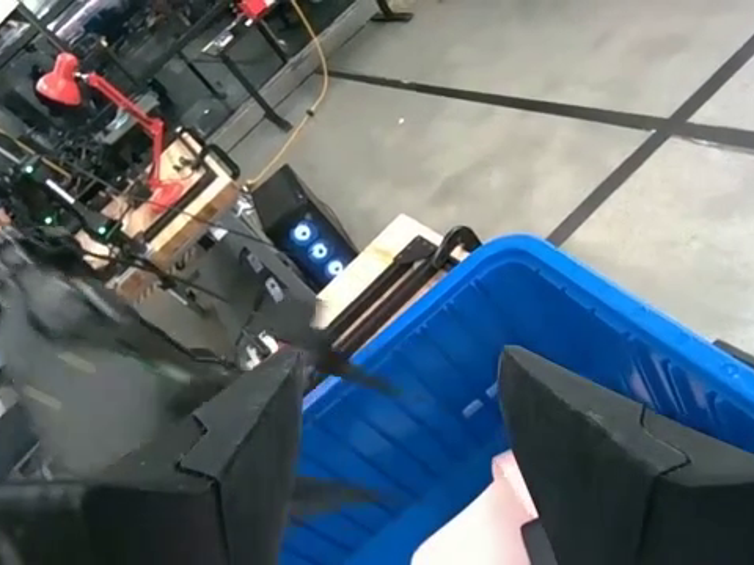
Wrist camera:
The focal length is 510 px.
| jaw alignment to the pink slide | Right by 0.085 metres, down by 0.293 metres |
| remaining stroke from fingertips to the pink slide | 0.219 metres |
